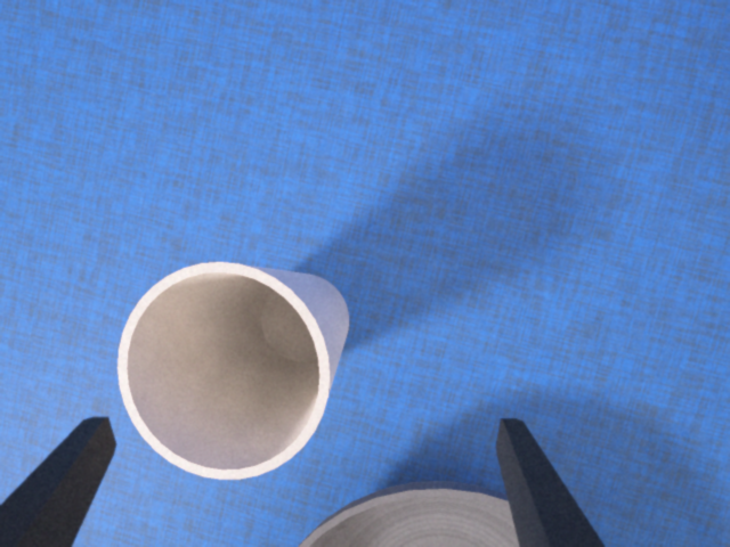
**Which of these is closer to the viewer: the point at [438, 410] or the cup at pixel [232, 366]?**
The cup at pixel [232, 366] is closer.

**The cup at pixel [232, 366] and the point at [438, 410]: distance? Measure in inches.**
Looks like 4.1 inches.

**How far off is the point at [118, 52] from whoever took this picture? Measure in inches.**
Roughly 10.5 inches from the viewpoint.

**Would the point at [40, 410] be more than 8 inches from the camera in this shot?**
yes

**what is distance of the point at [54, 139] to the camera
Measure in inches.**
Looks like 10.8 inches.

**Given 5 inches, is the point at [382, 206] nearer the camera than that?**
no

